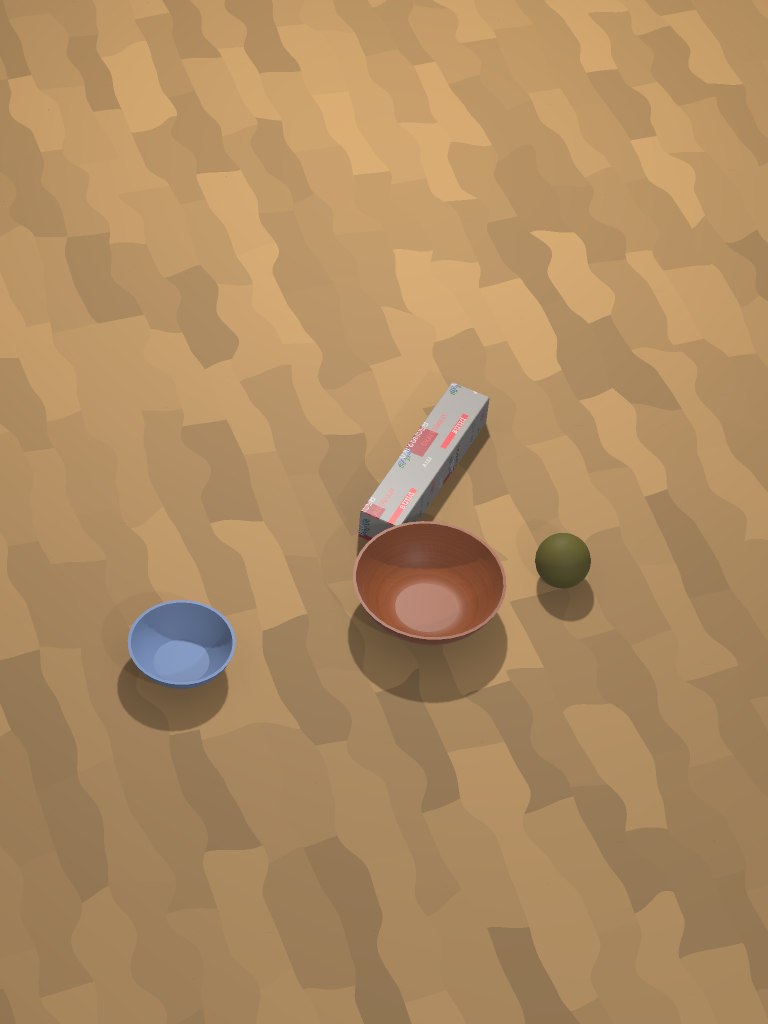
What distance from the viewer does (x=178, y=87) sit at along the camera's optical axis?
10.035ft

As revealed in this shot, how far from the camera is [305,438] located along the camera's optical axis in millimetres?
2689

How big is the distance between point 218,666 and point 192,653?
36 millimetres

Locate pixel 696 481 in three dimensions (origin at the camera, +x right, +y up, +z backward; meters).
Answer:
(0.333, 0.033, -2.685)

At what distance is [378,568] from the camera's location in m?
2.55

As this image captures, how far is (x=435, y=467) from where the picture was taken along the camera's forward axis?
2.62 m

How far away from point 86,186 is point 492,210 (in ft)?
1.56

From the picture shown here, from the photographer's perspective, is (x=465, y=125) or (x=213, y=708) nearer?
(x=213, y=708)

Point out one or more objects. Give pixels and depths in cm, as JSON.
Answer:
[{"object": "ball", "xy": [563, 560], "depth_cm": 253.3}, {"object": "box", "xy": [425, 461], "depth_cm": 262.3}]

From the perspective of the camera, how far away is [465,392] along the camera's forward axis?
2.69 metres

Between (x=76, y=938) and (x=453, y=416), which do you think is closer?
(x=76, y=938)

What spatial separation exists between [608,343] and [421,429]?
0.28 m

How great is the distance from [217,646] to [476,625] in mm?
258

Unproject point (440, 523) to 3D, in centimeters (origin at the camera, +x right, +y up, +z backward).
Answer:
(5.7, -1.2, -255.7)

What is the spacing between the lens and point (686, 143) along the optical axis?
3.05 meters

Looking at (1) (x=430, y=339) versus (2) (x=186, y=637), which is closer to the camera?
(2) (x=186, y=637)

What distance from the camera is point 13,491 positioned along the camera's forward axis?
8.568ft

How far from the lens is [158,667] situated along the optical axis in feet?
8.10
